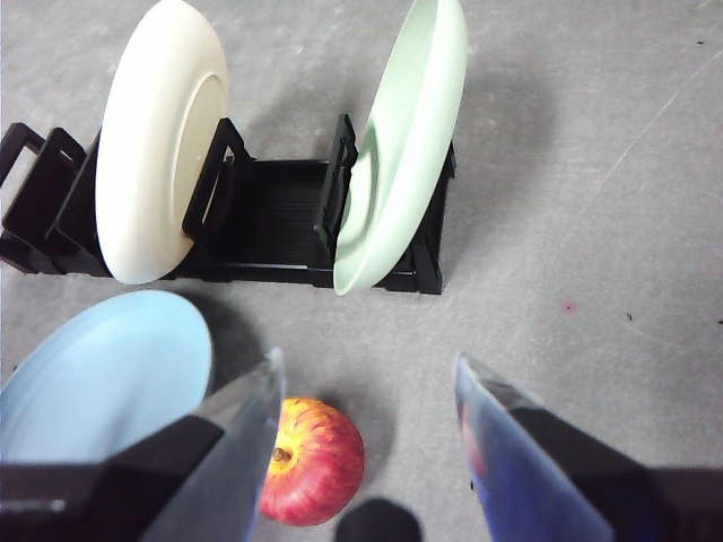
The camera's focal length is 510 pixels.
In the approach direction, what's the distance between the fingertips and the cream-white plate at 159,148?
7.1 inches.

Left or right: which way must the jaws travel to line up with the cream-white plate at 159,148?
Left.

